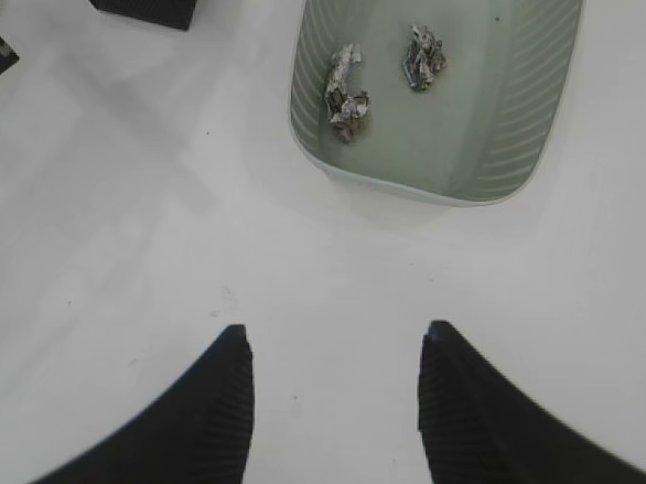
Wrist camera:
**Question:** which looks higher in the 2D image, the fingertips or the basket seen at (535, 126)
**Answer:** the basket seen at (535, 126)

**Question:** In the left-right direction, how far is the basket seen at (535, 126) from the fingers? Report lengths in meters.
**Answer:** 0.128 right

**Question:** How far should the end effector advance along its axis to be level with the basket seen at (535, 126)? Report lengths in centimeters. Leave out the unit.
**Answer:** 22.5

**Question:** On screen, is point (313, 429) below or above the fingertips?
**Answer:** below

